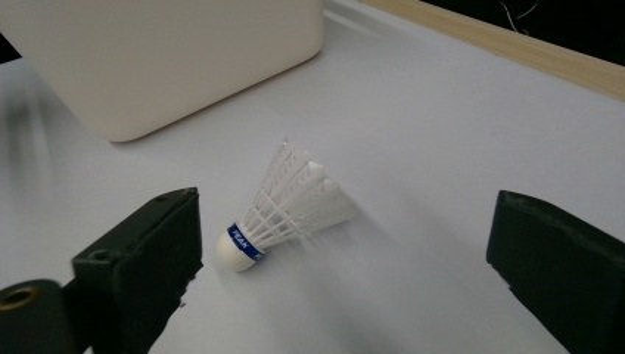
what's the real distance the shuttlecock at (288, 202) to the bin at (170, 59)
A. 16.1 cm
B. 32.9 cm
A. 16.1 cm

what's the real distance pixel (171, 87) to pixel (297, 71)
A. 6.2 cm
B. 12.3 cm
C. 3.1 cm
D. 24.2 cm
B. 12.3 cm

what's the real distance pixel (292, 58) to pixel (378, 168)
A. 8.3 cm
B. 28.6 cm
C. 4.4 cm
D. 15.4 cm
D. 15.4 cm

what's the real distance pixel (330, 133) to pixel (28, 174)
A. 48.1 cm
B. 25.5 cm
B. 25.5 cm

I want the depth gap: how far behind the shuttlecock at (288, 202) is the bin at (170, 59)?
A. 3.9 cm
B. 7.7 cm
B. 7.7 cm

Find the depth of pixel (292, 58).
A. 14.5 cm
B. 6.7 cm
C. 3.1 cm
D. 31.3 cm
D. 31.3 cm

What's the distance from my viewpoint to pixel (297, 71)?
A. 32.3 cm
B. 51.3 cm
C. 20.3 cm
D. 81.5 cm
A. 32.3 cm

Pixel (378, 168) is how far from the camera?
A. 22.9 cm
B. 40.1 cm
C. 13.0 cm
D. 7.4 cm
A. 22.9 cm

